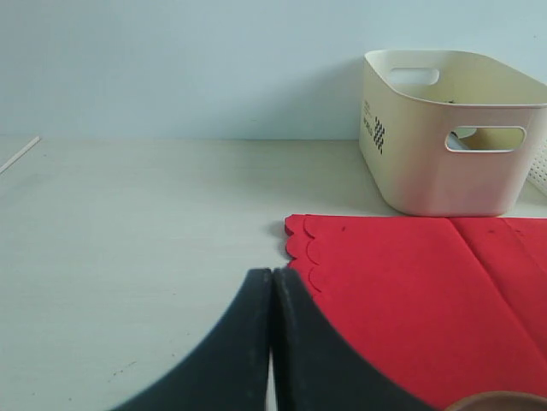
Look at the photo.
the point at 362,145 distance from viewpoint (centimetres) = 60.0
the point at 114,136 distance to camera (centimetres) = 66.1
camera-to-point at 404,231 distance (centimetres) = 44.6
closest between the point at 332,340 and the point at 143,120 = point at 332,340
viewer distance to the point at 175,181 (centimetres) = 55.5
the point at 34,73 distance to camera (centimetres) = 60.6
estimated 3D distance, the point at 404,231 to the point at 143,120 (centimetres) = 41.9
